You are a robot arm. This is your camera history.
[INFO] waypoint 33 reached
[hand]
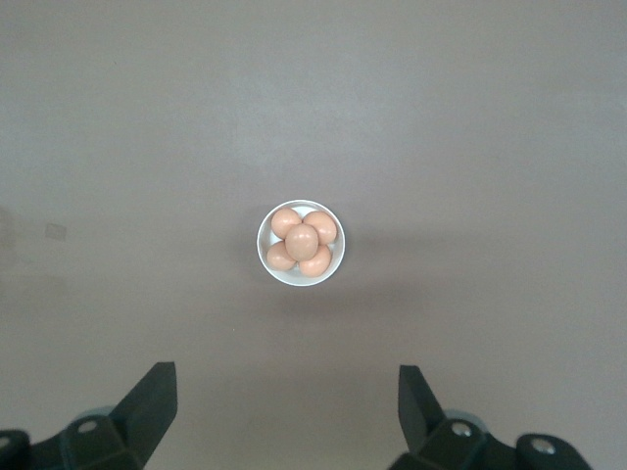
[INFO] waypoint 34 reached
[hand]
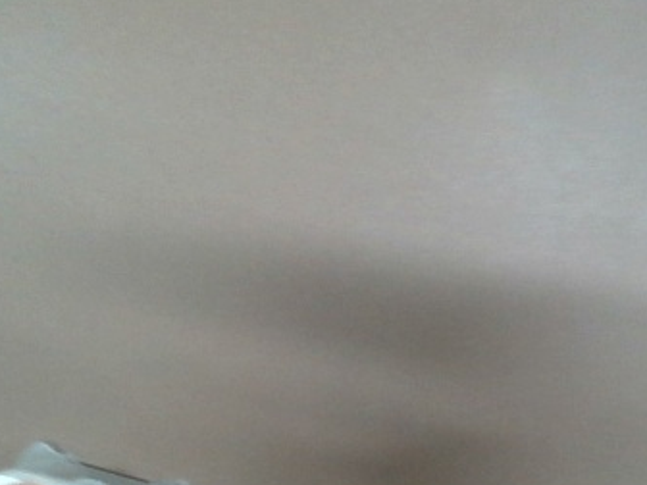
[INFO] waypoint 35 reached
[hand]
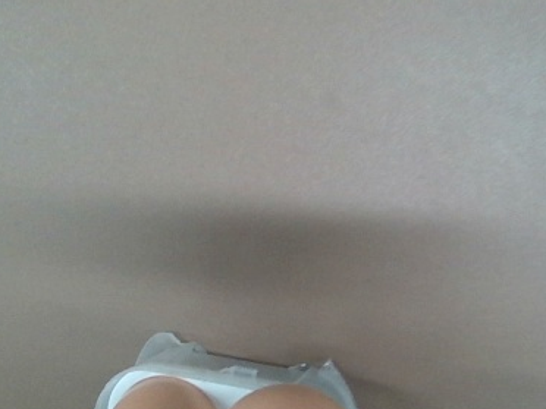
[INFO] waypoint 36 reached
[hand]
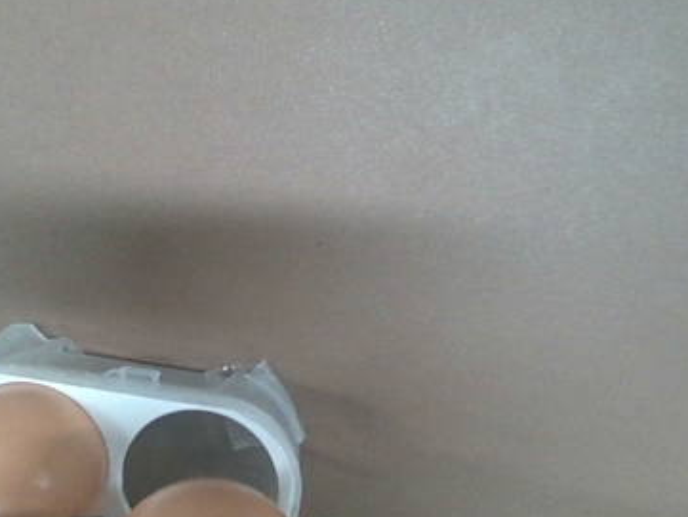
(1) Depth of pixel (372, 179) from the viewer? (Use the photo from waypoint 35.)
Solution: Close to 23.2 centimetres.
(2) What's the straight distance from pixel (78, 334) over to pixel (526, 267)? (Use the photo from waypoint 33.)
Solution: Around 69.6 centimetres, point to point.
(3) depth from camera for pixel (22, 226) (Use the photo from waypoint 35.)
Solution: It's 26.6 centimetres away.
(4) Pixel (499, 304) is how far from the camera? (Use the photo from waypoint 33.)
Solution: The depth is 57.0 centimetres.
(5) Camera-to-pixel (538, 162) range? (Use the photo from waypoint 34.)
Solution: I'd estimate 30.8 centimetres.
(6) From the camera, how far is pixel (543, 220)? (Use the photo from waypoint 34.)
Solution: Close to 30.7 centimetres.
